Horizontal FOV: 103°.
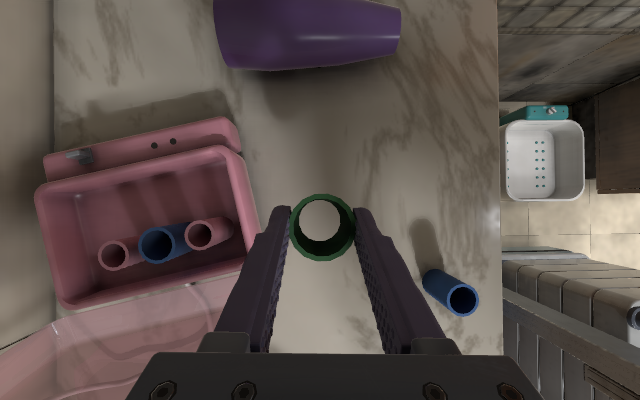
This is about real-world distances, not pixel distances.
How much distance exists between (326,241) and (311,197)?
0.06m

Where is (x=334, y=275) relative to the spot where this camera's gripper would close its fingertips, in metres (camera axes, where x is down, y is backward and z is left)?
(0.082, -0.153, -0.017)

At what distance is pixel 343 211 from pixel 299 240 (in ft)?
0.11

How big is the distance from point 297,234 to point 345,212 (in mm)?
35

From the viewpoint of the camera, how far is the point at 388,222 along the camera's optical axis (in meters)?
0.32

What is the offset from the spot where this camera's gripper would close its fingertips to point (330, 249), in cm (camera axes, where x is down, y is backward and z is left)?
(2.0, 0.2, -0.6)

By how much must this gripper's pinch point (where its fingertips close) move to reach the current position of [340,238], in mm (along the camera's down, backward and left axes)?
(14, -8, -13)

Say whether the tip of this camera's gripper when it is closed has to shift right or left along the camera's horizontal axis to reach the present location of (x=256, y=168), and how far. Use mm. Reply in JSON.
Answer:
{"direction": "left", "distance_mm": 80}

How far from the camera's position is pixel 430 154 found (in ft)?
1.07

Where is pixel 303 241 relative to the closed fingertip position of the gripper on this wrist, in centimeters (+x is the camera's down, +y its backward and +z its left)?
(1.6, -0.6, 1.2)

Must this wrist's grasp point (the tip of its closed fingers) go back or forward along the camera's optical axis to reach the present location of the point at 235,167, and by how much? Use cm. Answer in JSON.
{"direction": "forward", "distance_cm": 9.5}

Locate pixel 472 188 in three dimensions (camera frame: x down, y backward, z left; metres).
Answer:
(-0.015, -0.327, -0.194)

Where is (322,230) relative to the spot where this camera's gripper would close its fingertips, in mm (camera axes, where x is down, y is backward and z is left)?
(26, -153, -2)

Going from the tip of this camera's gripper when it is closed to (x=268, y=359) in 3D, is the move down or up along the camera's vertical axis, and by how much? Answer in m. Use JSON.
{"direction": "down", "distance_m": 0.023}

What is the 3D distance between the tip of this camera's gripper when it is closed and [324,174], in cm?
16.0

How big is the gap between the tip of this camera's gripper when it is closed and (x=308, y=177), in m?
0.16

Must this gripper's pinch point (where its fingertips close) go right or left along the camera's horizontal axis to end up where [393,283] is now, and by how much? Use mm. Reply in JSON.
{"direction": "right", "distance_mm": 26}

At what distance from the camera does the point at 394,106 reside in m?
0.33

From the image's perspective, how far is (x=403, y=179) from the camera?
32.4 centimetres

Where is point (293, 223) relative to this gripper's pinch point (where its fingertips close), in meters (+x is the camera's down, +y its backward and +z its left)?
(0.002, 0.018, 0.016)
